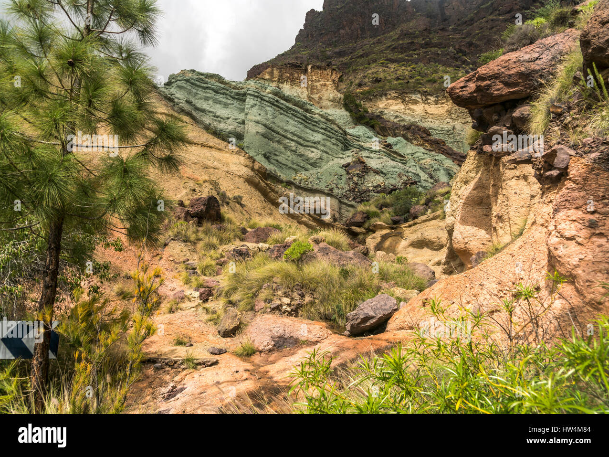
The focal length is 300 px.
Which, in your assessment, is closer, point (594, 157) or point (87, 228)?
point (594, 157)

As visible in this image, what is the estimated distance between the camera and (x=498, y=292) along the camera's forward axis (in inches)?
150

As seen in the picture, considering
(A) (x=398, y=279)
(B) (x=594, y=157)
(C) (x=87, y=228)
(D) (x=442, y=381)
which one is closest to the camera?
(D) (x=442, y=381)

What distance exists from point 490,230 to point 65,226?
24.8 feet

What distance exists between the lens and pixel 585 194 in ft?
9.25

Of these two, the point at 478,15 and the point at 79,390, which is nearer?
the point at 79,390

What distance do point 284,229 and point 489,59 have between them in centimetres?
969

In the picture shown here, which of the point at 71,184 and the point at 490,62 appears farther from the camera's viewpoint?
the point at 490,62

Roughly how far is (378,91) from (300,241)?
3112 cm

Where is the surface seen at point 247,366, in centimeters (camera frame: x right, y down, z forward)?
(-82, 200, 440)

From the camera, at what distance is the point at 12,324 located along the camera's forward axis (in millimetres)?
3513

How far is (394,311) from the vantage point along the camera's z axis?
5422 mm

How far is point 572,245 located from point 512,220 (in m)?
3.22

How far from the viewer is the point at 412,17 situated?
6007 cm

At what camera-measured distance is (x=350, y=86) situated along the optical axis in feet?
127

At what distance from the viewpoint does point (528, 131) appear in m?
5.47

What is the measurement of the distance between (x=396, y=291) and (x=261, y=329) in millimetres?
3001

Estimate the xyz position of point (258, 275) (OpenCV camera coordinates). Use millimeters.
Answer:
(-1088, 1117, 7238)

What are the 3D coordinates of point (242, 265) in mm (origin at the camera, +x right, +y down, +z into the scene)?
(-1823, 1077, 8875)

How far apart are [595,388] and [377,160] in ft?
73.6

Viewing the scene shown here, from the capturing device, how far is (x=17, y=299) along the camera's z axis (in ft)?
13.9

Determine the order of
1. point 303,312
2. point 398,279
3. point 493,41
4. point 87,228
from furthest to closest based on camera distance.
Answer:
point 493,41 → point 398,279 → point 303,312 → point 87,228

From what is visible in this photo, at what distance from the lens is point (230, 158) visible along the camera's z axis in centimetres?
1700
